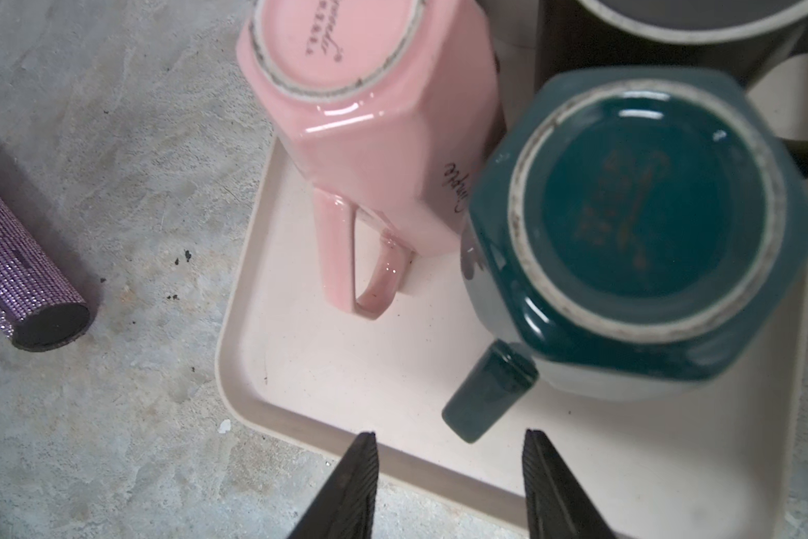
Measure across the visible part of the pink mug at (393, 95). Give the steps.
True span ≈ 6.4 cm
Edges: (279, 137), (495, 58)
Apparent span = √((495 − 279)² + (137 − 58)²) = 230 px
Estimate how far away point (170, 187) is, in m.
0.236
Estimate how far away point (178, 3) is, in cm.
25.8
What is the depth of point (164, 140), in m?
0.243
